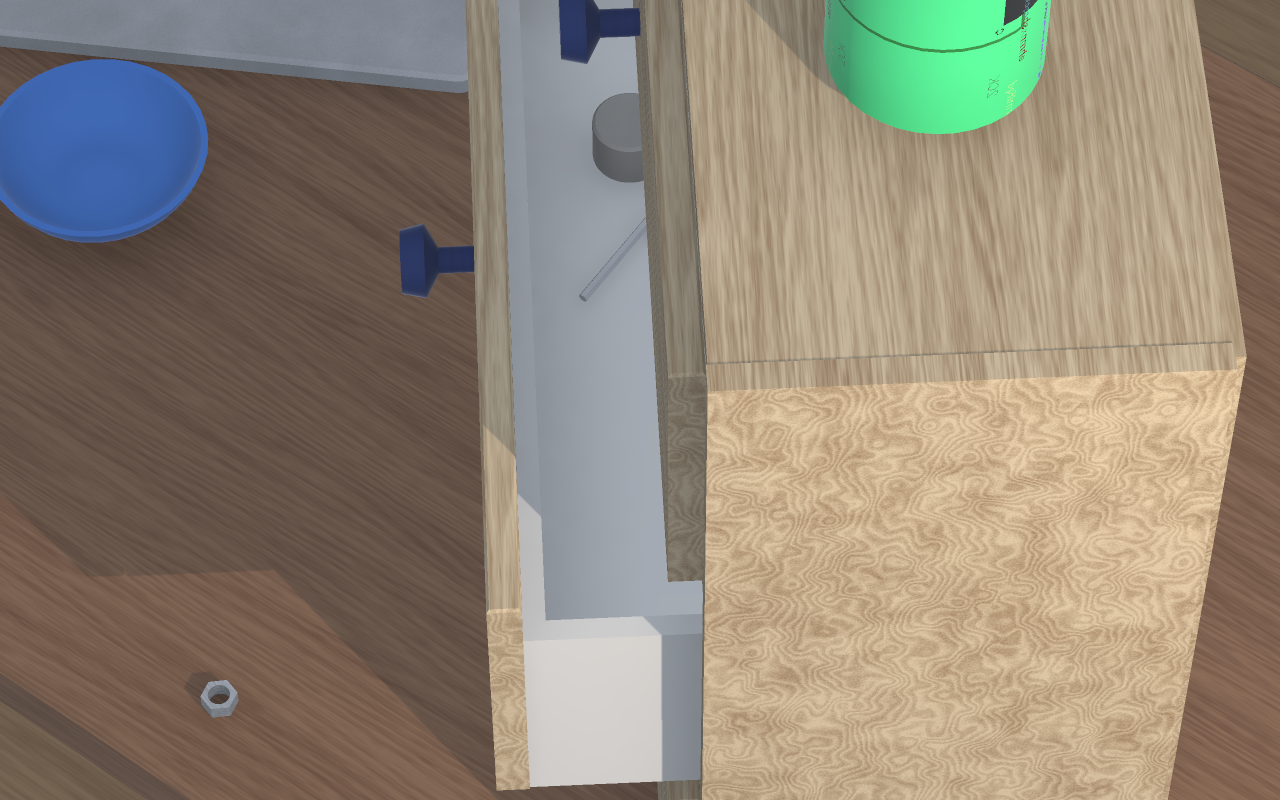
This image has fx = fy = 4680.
(1) The bowl @ 99,150 is how far from the camera?
Solution: About 2.03 m.
(2) What is the depth value of the cylinder @ 618,138?
Solution: About 1.82 m.
(3) Give the depth of the nut @ 215,690 relative to the camera.
Solution: About 1.88 m.
